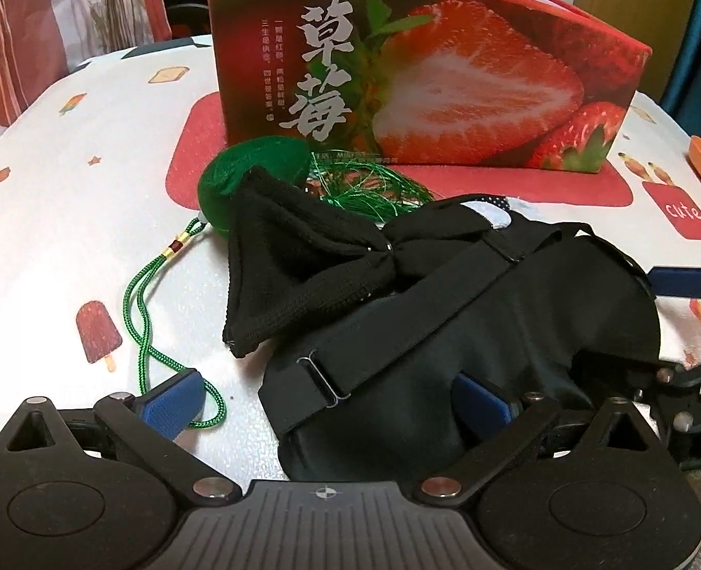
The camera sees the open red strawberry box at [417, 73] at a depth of 0.197 meters.
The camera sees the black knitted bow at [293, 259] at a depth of 0.151 meters.
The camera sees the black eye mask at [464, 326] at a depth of 0.155 meters.
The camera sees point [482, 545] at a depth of 0.045 meters.
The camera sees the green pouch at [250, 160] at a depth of 0.157 meters.
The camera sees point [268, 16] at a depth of 0.157 meters.
